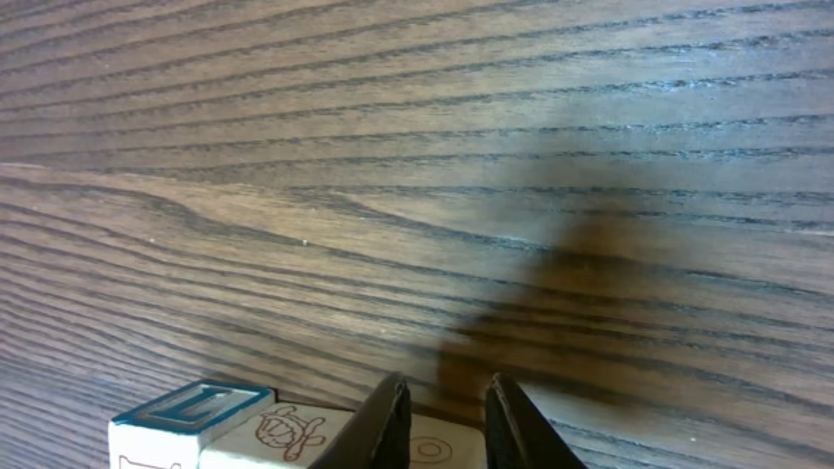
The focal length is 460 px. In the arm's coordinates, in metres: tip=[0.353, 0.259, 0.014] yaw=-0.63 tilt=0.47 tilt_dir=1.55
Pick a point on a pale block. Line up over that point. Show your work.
Pale block: pixel (160, 434)
Spot straight below the gripper: (468, 364)
Gap right in the picture ~ -0.070 m
Gap up in the picture ~ -0.016 m
Picture right, in the arm's axes = (cos(yaw), sin(yaw)) = (cos(-0.63), sin(-0.63)) = (0.808, -0.589)
Picture up, in the arm's axes = (-sin(yaw), cos(yaw)) = (0.589, 0.808)
Move = gap right * picture right + gap up * picture up = -0.070 * (0.808, -0.589) + (-0.016) * (0.589, 0.808) = (-0.066, 0.028) m
New position = tip + move = (0.353, 0.259) + (-0.066, 0.028) = (0.287, 0.287) m
Distance to move = sqrt((-0.066)**2 + 0.028**2) = 0.072 m
Lined up before the move (within 0.02 m)? 0.072 >= 0.02, so no
